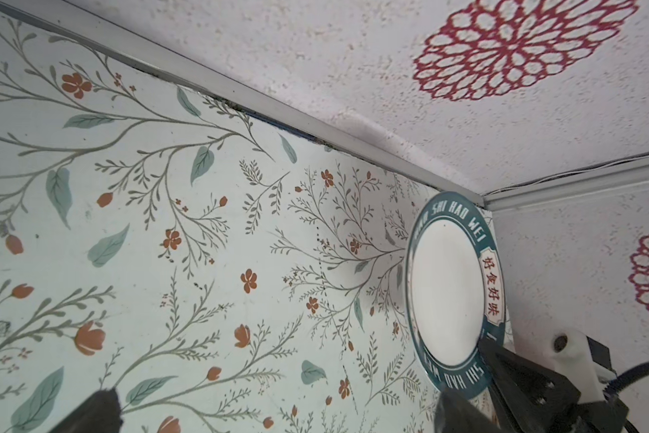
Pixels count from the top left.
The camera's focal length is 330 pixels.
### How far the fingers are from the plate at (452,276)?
0.317 m

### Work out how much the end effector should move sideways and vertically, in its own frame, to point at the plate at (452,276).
0.189 m to the right; 0.122 m down

